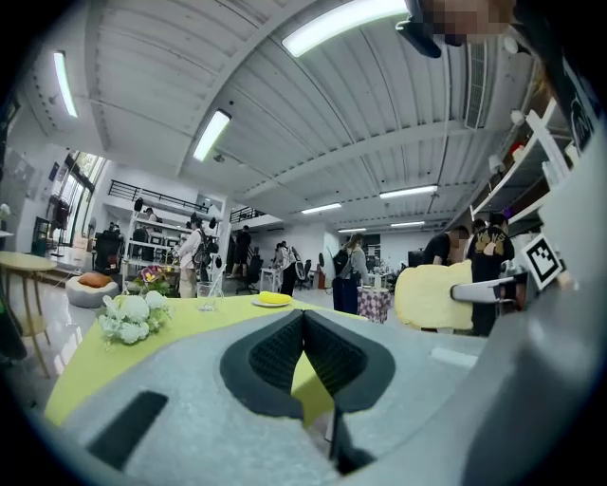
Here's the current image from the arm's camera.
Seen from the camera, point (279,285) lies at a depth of 3.59 metres.
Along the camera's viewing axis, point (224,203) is 3.64 metres out.
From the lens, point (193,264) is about 1.95 metres away.
